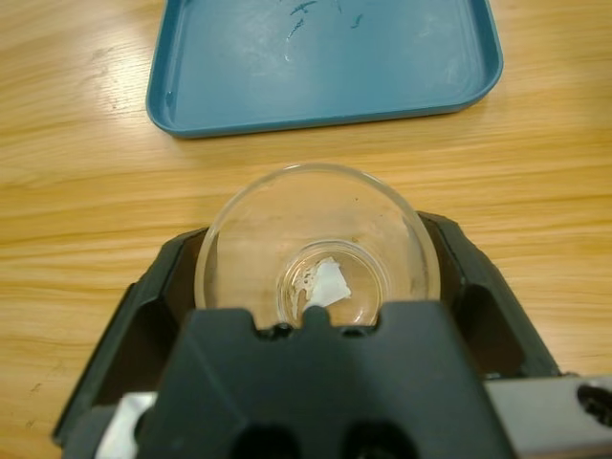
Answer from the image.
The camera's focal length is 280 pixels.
Compared with pixel column 448, row 411, pixel column 29, row 259 is farther from the lens by 164 mm.
Relative to the camera, pixel column 216, row 26 sits at a depth of 226 mm.
The distance between the lens and pixel column 46, row 155 is 226 mm.
The real-world distance between pixel column 29, row 259 and pixel column 250, row 115 is approximately 194 mm.
